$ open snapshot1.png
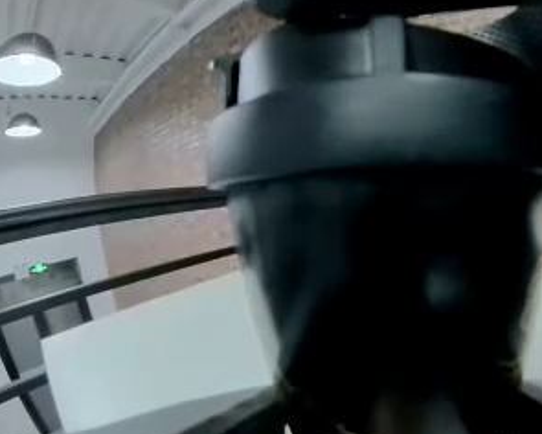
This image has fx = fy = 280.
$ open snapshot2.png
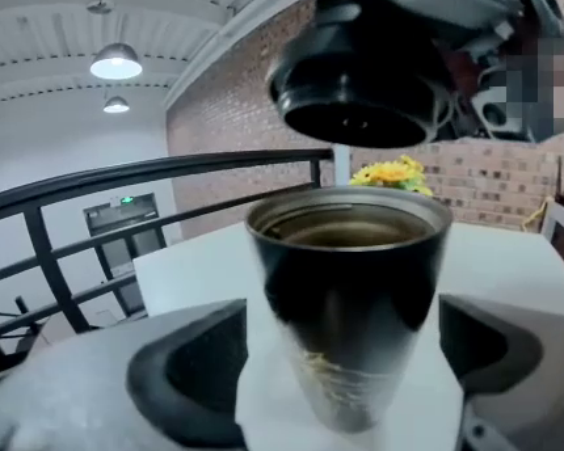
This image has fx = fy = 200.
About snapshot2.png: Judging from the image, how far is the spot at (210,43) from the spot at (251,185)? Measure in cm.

Roughly 194 centimeters.

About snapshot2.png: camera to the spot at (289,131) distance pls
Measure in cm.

Looks like 156 centimeters.

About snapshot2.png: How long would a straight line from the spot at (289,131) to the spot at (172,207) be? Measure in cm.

It comes to 449 centimeters.

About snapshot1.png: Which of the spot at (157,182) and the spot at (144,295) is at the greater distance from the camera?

The spot at (144,295) is more distant.

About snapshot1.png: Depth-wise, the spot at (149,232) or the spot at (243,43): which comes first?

It's the spot at (243,43).

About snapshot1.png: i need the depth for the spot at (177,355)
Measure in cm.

It's 32 centimeters away.

